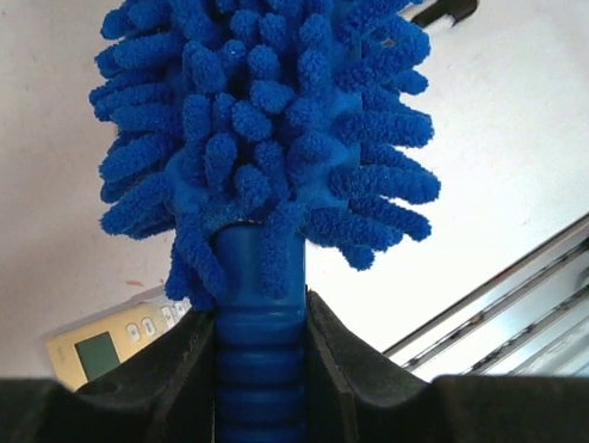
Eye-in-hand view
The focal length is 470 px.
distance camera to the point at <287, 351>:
11.5 cm
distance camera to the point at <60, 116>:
31.4 cm
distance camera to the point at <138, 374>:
7.9 cm
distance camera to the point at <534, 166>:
37.6 cm
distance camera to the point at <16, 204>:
30.1 cm
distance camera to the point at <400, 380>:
7.9 cm
